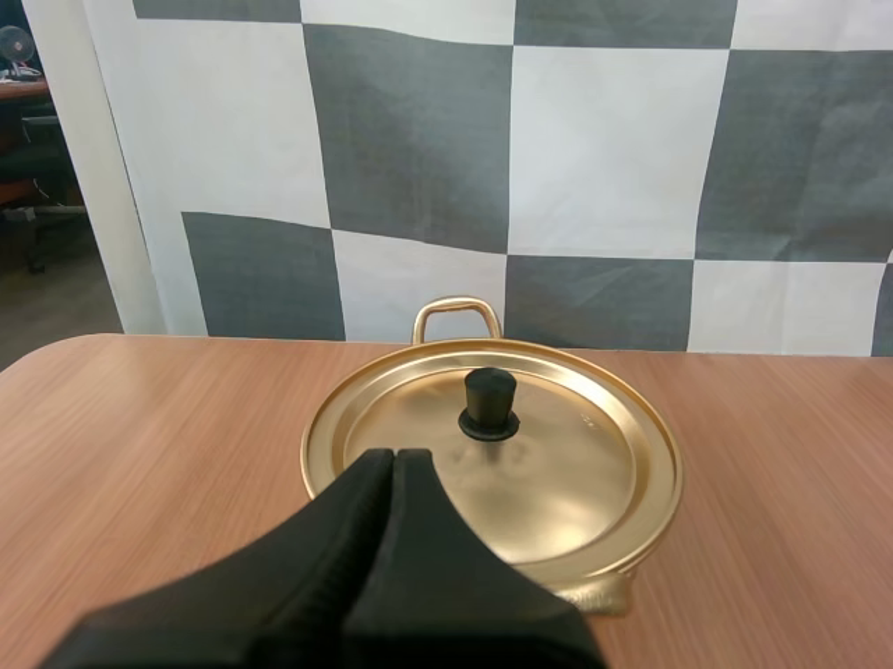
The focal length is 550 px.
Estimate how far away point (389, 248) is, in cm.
46.6
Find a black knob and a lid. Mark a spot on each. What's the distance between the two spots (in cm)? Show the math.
Black knob: pixel (489, 418), depth ≈ 24.4 cm
Lid: pixel (560, 466), depth ≈ 23.5 cm
Gap across the image ≈ 3.6 cm
Depth gap = 24.4 − 23.5 = 0.9 cm
Total distance = √(gap across the image² + depth gap²) = √(3.6² + 0.9²) = 3.7 cm
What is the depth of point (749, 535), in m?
0.288
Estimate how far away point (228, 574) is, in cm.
6.4
